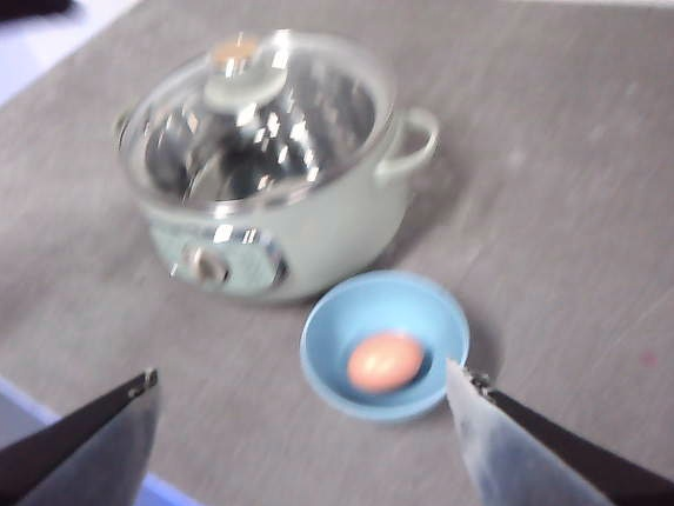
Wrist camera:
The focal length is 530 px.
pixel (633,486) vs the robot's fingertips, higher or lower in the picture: Lower.
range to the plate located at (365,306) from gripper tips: 298 mm.
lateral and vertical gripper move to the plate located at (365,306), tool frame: Right by 46 mm / down by 102 mm.
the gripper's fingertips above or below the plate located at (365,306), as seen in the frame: Below.
